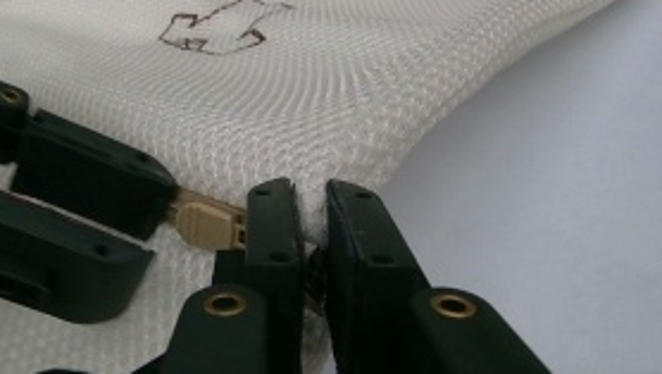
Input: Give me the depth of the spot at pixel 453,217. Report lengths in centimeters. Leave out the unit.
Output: 19.7
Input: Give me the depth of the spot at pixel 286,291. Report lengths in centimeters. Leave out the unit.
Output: 7.6
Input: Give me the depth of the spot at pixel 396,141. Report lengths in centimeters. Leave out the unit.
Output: 13.6
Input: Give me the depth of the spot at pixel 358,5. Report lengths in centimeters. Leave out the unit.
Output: 27.0
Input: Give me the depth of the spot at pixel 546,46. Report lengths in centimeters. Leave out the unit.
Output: 26.8
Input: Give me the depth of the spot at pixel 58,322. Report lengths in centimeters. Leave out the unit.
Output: 13.0
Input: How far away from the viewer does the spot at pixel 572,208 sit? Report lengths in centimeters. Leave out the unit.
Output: 20.2
